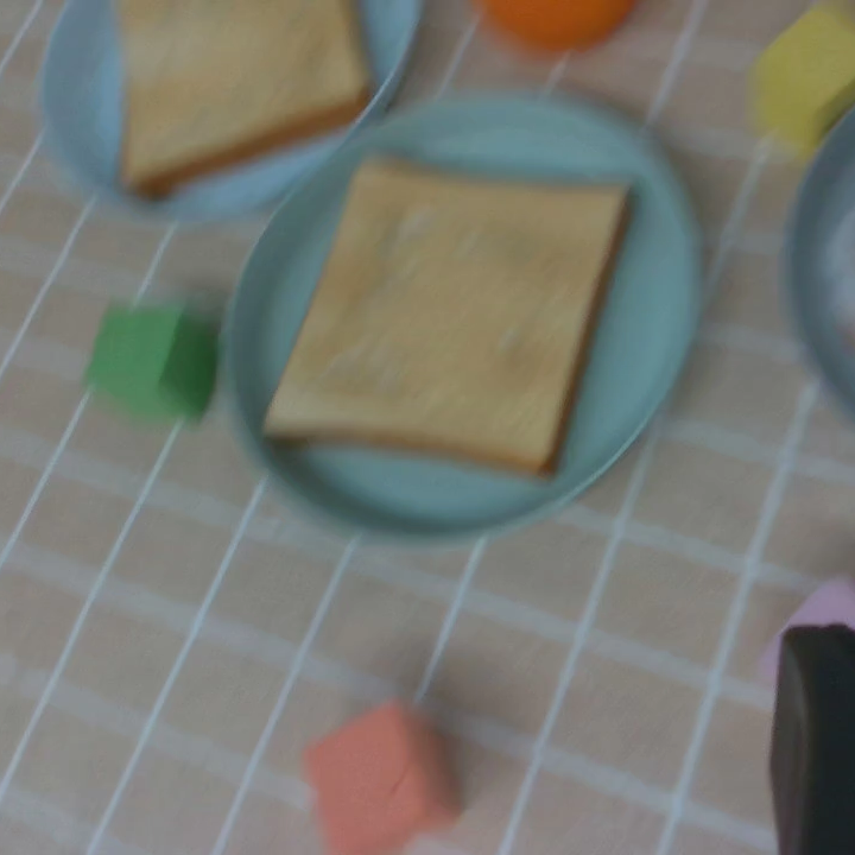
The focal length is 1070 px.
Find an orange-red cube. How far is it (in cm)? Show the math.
Pixel: (378, 770)
Opposite edges: (314, 807), (445, 756)
Span in the image = sqrt((445 - 314)**2 + (807 - 756)**2) = 141 px
True span ~ 4.5 cm
Depth = focal length * true span / span in the image = 1070 * 4.5 / 141 = 34.1 cm
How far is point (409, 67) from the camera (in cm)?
48.4
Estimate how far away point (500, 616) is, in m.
0.382
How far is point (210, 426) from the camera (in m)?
0.443
